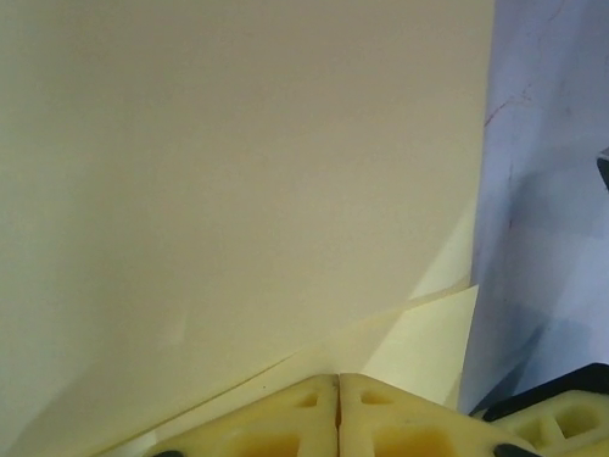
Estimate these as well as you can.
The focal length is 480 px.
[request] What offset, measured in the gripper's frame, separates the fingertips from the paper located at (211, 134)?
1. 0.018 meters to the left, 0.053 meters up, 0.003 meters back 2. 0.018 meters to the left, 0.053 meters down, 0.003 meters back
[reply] 1. 0.018 meters to the left, 0.053 meters up, 0.003 meters back
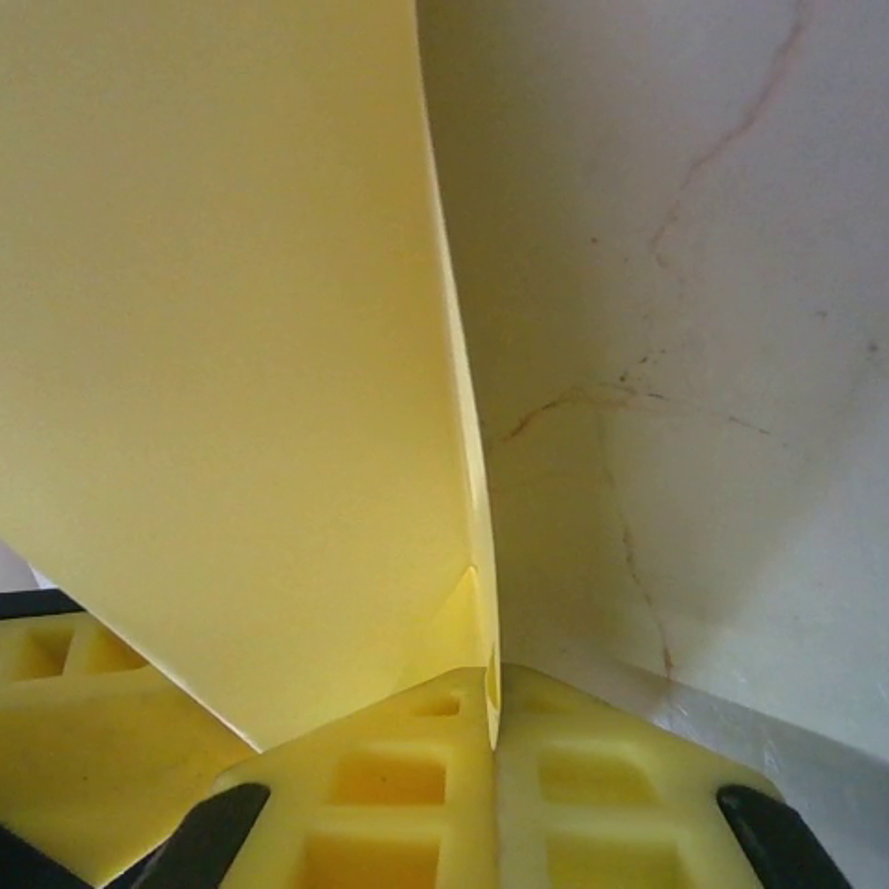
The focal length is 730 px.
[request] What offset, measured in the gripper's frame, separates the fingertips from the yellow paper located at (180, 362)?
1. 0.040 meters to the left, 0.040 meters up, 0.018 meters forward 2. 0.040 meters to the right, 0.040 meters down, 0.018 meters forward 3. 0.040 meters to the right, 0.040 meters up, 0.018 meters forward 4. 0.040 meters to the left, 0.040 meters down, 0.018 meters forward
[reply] 1. 0.040 meters to the left, 0.040 meters up, 0.018 meters forward
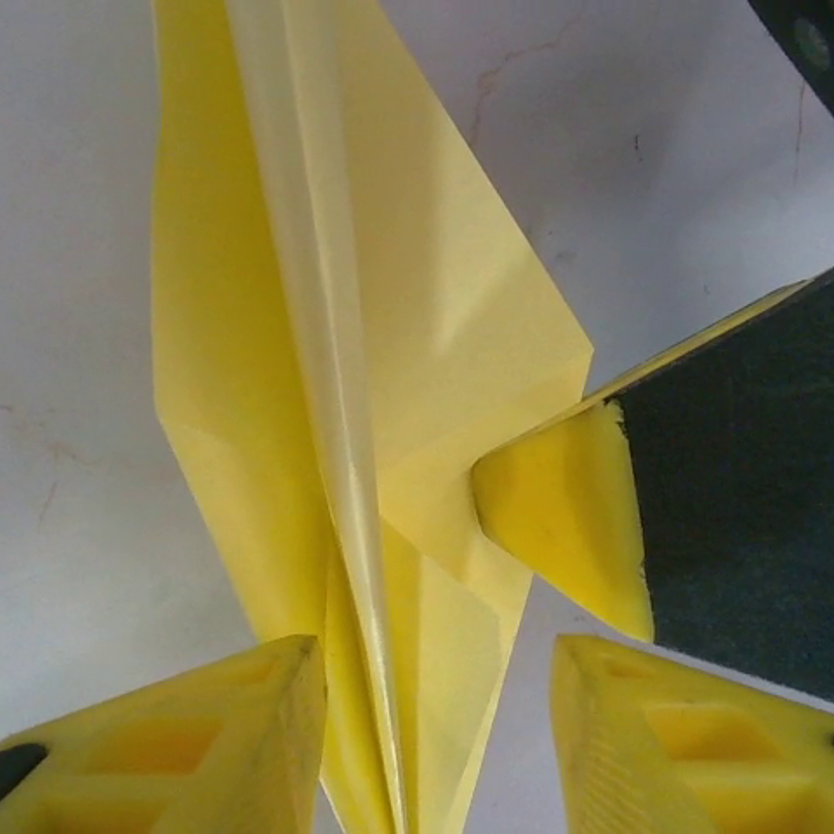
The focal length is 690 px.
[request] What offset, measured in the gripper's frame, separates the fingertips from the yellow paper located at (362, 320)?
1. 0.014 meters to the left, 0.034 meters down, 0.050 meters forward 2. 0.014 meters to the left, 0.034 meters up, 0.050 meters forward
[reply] 2. 0.014 meters to the left, 0.034 meters up, 0.050 meters forward
